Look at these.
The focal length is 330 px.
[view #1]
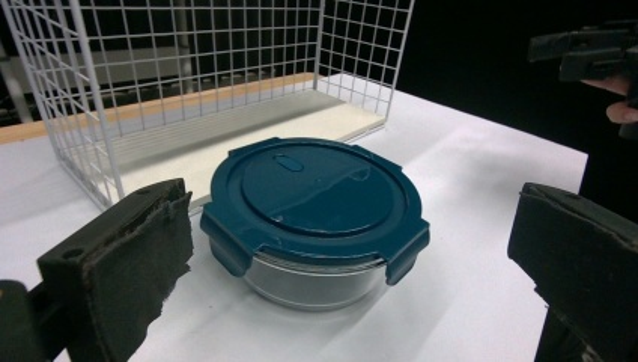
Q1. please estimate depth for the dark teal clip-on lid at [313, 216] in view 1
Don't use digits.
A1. twenty centimetres

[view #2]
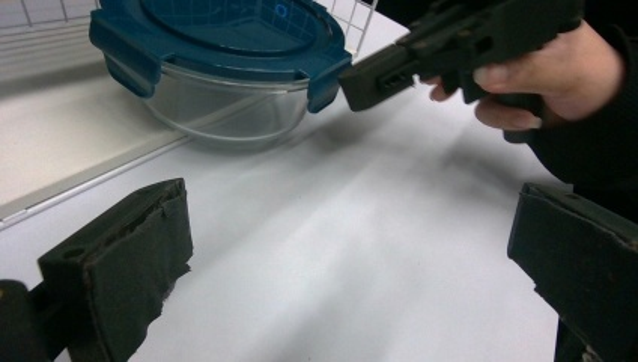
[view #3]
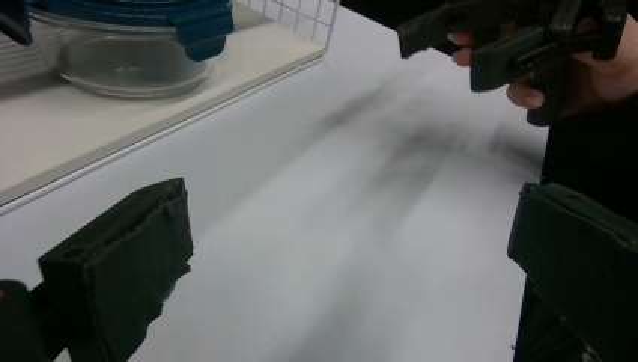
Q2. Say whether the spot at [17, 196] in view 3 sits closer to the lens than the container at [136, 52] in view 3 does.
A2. yes

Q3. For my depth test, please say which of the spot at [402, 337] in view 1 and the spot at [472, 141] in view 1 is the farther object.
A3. the spot at [472, 141] in view 1

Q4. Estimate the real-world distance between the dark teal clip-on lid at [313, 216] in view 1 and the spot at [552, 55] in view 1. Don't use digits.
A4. thirty-five centimetres

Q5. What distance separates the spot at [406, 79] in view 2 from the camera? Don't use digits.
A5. nineteen centimetres

